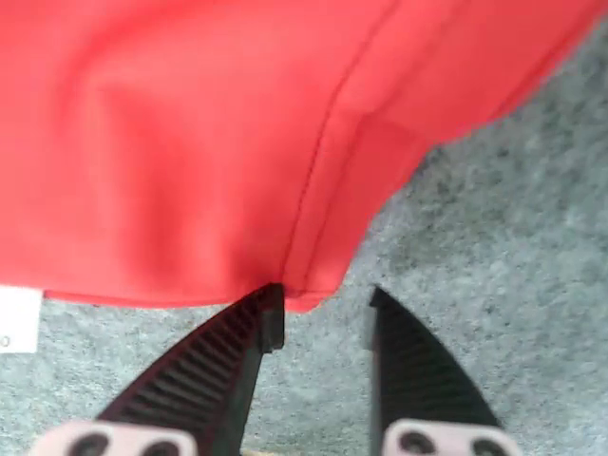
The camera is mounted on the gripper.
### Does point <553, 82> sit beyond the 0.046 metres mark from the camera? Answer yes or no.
Yes

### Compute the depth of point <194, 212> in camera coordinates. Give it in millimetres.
~129 millimetres

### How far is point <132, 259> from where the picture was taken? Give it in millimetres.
~135 millimetres

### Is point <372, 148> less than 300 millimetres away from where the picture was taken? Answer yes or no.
Yes

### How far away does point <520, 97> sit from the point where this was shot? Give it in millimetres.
~104 millimetres

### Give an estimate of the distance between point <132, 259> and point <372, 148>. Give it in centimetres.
~8.1 centimetres

